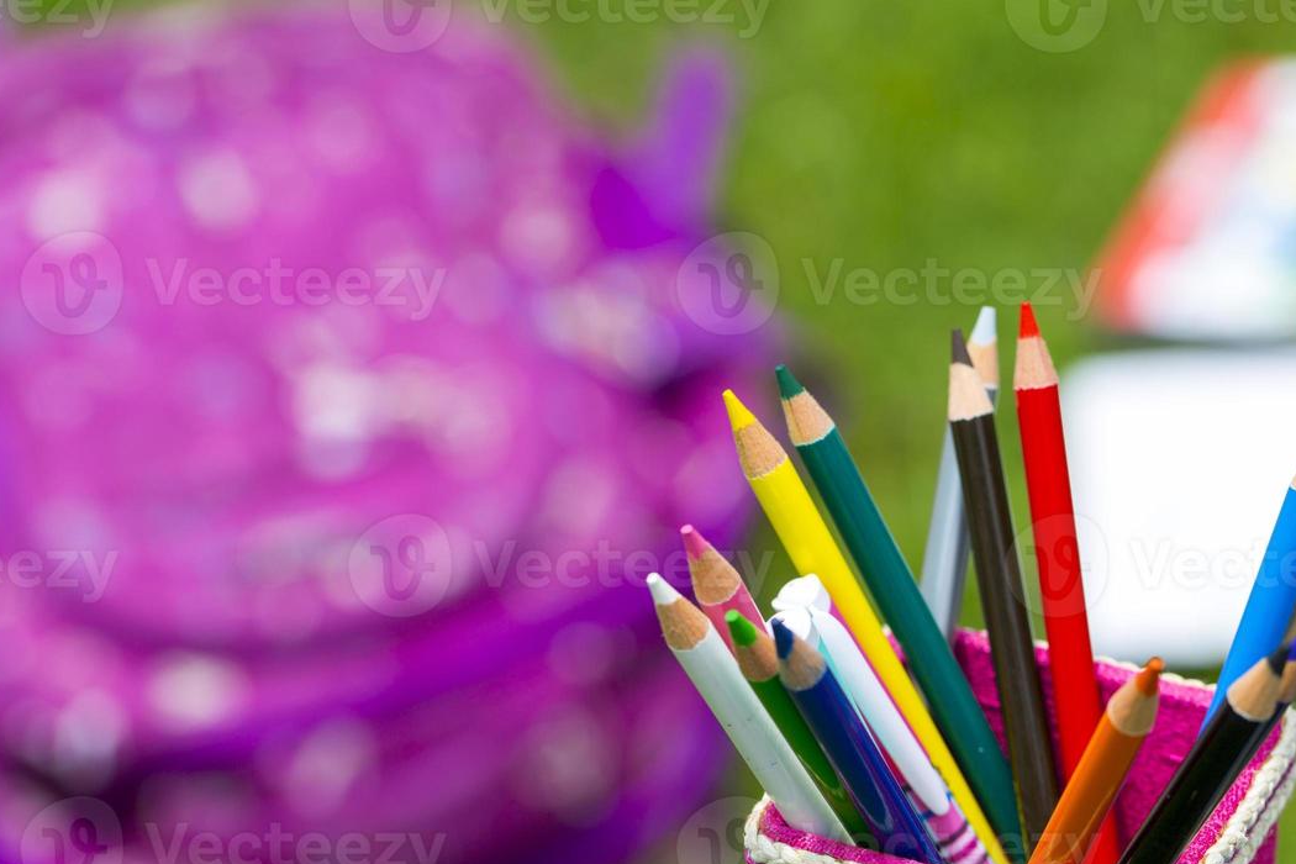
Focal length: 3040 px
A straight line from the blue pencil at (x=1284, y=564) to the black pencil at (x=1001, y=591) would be 5.6cm long.
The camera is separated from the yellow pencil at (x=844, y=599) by 51.7cm.
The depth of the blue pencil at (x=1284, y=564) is 49.0cm.
